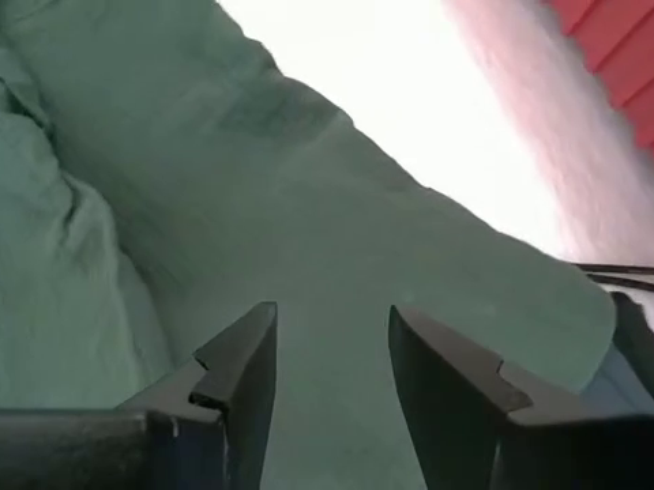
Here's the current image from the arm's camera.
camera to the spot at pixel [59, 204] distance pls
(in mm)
Approx. 267 mm

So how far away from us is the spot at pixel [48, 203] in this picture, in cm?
Approx. 26.7 cm

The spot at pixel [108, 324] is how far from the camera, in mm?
Approx. 252 mm

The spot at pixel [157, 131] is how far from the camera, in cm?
Approx. 31.8 cm

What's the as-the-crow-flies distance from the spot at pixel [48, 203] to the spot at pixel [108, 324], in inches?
Approx. 3.5 in

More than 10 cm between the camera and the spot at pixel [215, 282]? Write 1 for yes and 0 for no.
1

